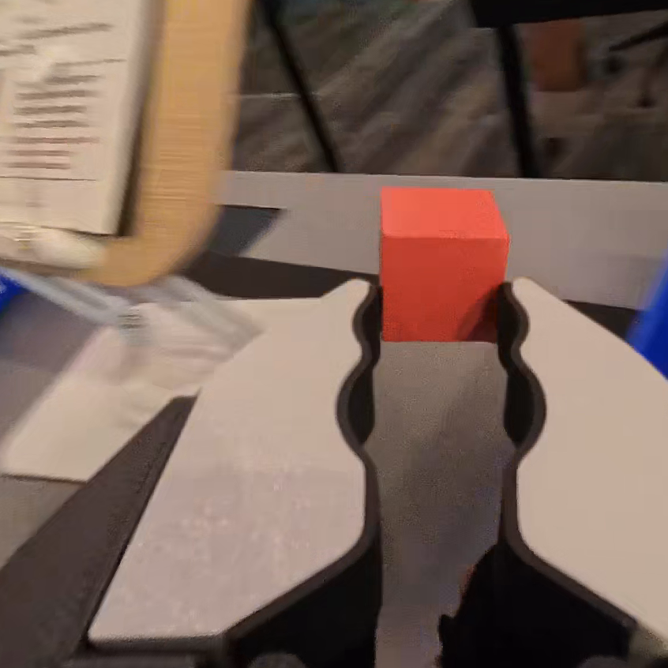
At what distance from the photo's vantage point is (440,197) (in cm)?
13.6

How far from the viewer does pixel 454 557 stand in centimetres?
30.3

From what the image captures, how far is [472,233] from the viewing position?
0.122 metres

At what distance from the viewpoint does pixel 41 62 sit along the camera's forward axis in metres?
0.323

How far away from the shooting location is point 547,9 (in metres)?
1.487

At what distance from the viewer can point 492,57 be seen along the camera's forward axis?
322.5 cm

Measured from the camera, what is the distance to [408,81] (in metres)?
3.354

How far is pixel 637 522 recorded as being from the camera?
2.75 inches

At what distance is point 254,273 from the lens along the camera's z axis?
1.846 feet
